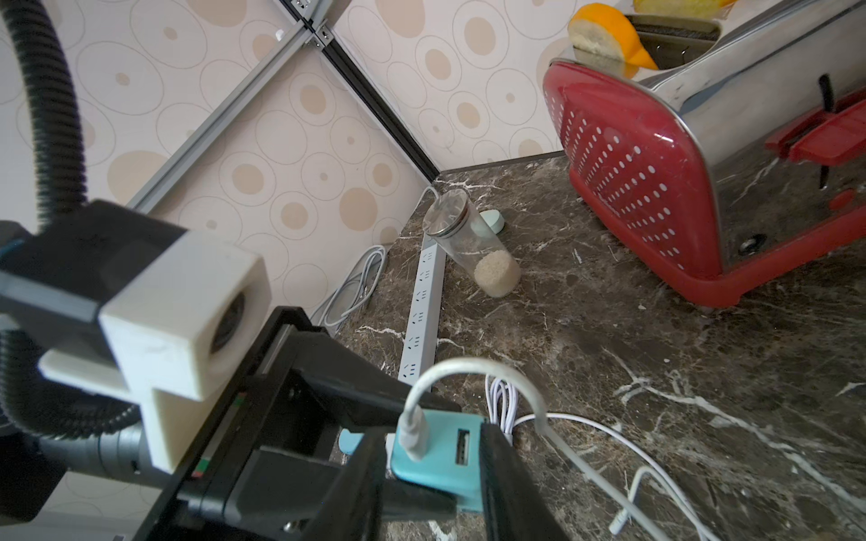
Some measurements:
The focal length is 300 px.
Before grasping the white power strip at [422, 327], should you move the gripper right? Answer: No.
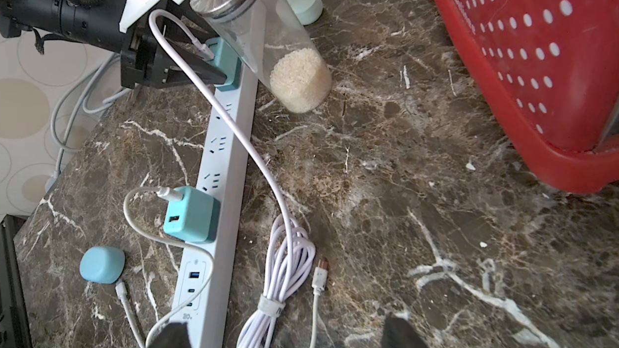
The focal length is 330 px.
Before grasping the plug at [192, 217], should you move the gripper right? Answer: No.
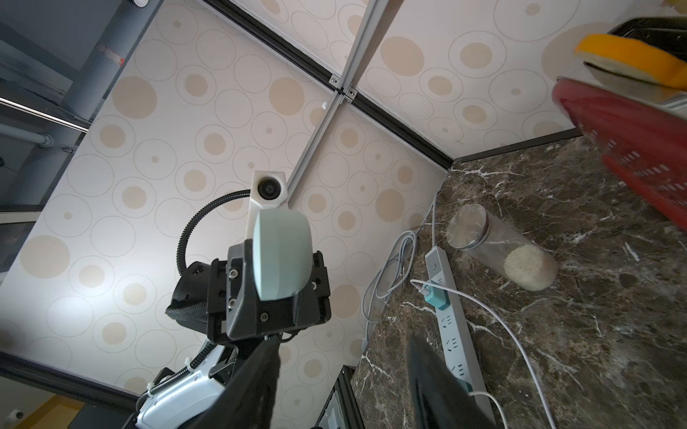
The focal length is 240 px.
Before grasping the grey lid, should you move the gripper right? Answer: Yes.
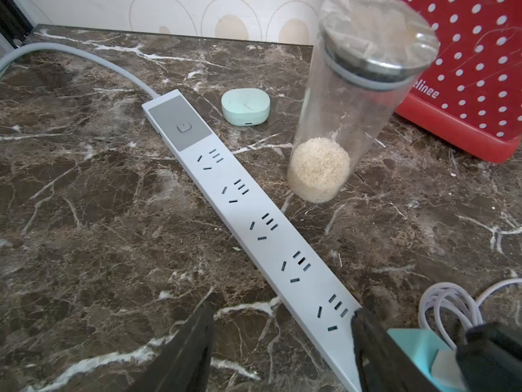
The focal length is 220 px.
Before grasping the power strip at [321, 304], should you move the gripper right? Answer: Yes.
